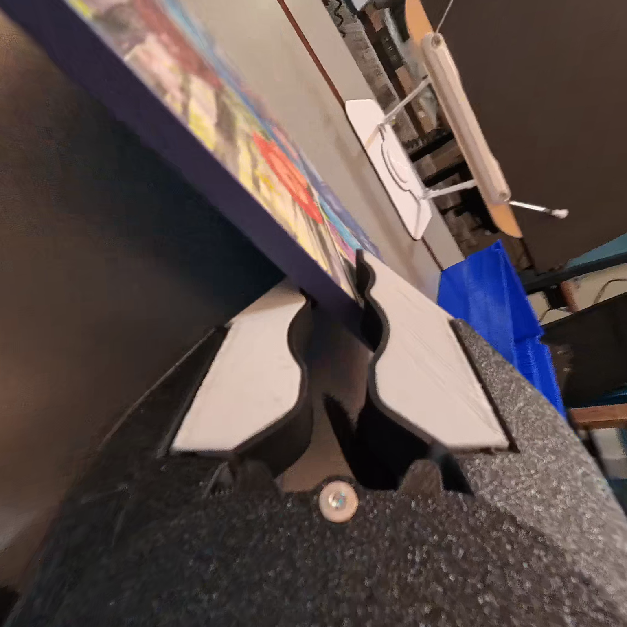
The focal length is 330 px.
### Which is the closer of the two, the grey table at <281, 41> or the surface at <93, 277>? Tell me briefly.
The surface at <93, 277> is nearer the lens.

### farther from camera: the blue bin at <489, 303> than the surface at <389, 40>?
No.

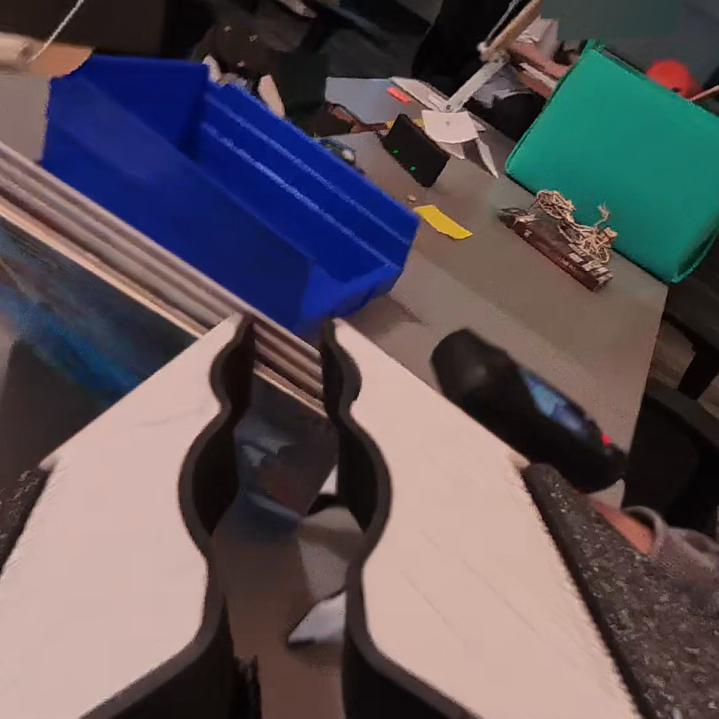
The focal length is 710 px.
### Which is the closer of the two, the surface at <267, 308> or the green bag at <634, 163>? Tell me briefly.
The surface at <267, 308> is nearer the lens.

### farther from camera: the surface at <283, 245> than the surface at <221, 635>?
Yes.

